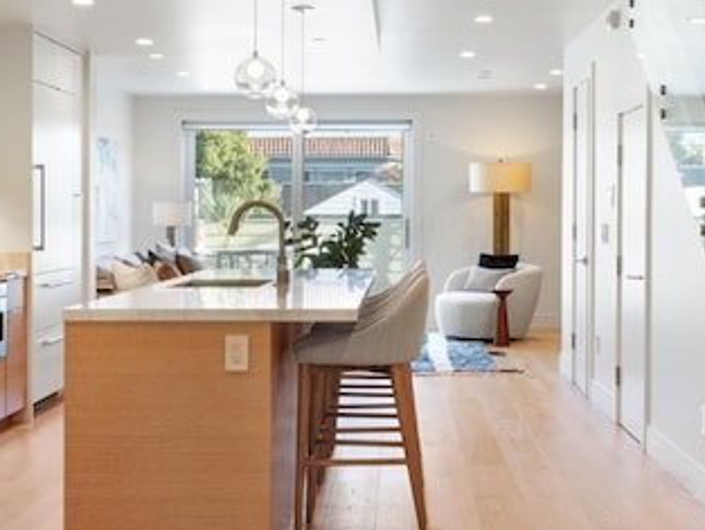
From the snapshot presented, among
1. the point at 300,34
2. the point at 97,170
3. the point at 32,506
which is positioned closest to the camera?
the point at 32,506

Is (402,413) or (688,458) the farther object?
(688,458)

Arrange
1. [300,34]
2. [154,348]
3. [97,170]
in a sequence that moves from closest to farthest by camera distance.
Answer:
[154,348]
[300,34]
[97,170]

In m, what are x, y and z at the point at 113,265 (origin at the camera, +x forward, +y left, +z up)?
(8.24, 1.97, 0.00)

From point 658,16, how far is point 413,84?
202 inches

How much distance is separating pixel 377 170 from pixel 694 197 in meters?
6.75

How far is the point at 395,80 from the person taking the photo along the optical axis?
30.4 feet

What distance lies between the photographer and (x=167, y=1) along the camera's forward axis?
5453 mm

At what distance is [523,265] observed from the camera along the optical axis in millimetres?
10147

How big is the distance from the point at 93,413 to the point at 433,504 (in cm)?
158

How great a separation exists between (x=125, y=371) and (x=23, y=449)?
2.39m

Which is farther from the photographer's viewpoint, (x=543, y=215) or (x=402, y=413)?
(x=543, y=215)

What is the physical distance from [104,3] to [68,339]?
281 centimetres

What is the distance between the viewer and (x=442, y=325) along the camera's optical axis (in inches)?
382

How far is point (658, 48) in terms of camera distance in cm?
464

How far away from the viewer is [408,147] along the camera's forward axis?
10.7 meters

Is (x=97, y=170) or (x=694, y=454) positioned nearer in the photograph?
(x=694, y=454)

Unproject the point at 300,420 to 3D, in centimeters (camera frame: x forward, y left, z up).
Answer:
(361, 19, -56)

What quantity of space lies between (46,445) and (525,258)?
628cm

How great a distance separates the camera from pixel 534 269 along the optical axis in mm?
9609

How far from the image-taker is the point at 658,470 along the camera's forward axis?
4726 millimetres

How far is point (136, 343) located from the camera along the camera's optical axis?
3.29 m

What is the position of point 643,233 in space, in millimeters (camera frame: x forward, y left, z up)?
(5157, -1532, 167)
